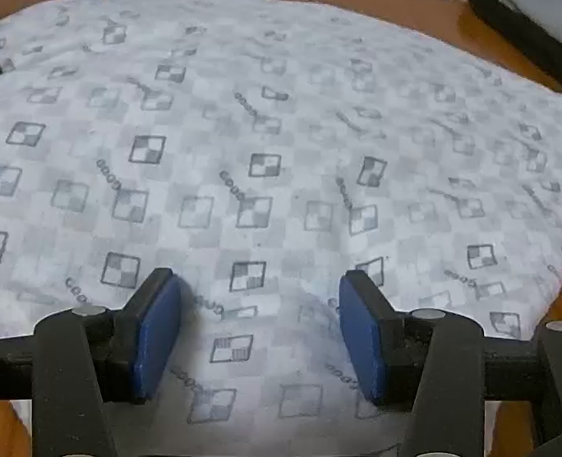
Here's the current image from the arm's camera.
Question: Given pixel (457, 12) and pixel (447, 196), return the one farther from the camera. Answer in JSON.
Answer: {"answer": "pixel (457, 12)"}

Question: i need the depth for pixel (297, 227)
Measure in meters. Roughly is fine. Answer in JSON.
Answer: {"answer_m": 0.15}

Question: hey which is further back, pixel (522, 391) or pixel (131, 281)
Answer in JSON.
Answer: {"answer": "pixel (131, 281)"}

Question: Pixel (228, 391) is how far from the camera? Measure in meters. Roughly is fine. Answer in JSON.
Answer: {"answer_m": 0.12}

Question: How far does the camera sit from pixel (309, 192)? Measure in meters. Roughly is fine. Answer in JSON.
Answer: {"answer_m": 0.16}

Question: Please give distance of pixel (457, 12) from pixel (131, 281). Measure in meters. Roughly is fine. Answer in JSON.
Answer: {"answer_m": 0.39}

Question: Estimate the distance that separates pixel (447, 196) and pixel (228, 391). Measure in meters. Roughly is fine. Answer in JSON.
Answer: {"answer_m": 0.09}

